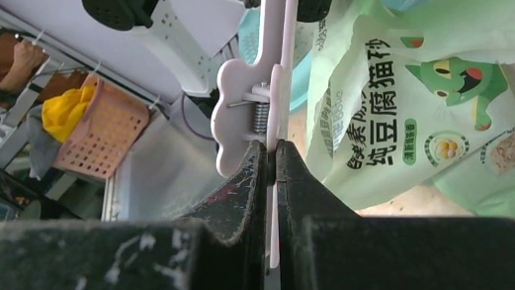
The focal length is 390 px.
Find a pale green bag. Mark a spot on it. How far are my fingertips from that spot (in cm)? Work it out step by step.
Where the fingertips would meet: pixel (276, 148), depth ≈ 14.9 cm
Pale green bag: pixel (412, 102), depth ≈ 37.6 cm
Ahead = object depth − fingertip depth = 37.6 − 14.9 = 22.7 cm
Right of the fingertips ≈ 12.6 cm
Down from the fingertips ≈ -1.3 cm
Total distance = √(ahead² + right² + down²) = √(22.7² + 12.6² + (-1.3)²) = 26.0 cm
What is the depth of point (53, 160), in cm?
100.2
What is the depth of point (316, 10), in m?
0.359
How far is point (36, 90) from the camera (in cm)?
92.0
